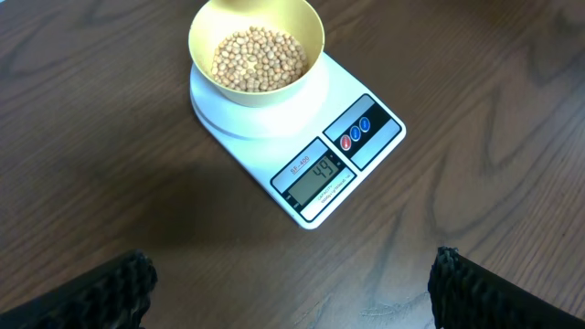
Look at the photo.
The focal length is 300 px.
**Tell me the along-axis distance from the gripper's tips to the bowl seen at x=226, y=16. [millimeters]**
It's 253 mm.

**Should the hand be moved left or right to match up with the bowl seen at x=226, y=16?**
I'd say left.

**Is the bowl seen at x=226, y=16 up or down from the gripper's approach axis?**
In the gripper's own frame, pointing straight at the bowl seen at x=226, y=16 requires the gripper to move up.

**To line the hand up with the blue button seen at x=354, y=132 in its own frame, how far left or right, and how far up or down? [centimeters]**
The alignment correction needed for the blue button seen at x=354, y=132 in gripper coordinates is 6.0 cm to the right and 3.0 cm down.

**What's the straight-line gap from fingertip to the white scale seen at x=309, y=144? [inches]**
roughly 8.1 in

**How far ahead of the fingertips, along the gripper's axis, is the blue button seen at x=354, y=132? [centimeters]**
Around 21.4 cm to go.

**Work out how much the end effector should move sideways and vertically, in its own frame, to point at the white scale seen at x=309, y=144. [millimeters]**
Move the gripper 15 mm to the right and 39 mm down.

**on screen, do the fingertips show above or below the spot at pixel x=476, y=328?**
In the frame, the fingertips are above the spot at pixel x=476, y=328.

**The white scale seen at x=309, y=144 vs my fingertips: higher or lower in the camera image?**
The white scale seen at x=309, y=144 is higher in the camera image.

